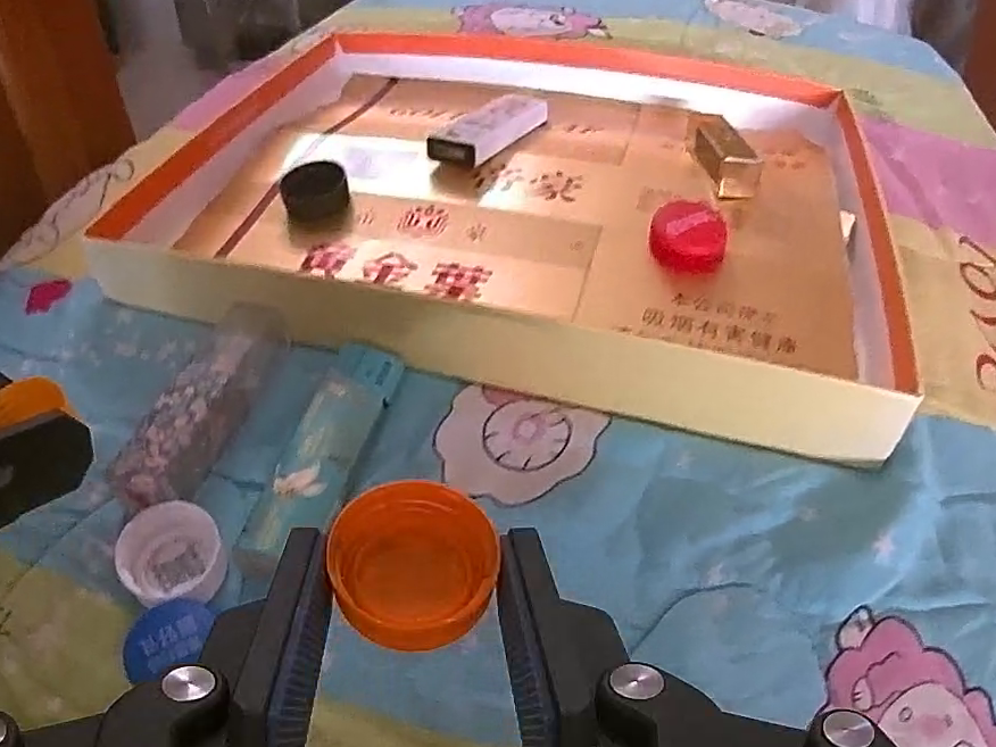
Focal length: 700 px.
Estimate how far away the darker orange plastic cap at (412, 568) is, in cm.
12.1
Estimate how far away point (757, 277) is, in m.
0.239
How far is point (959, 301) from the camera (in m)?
0.227
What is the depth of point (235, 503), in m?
0.198
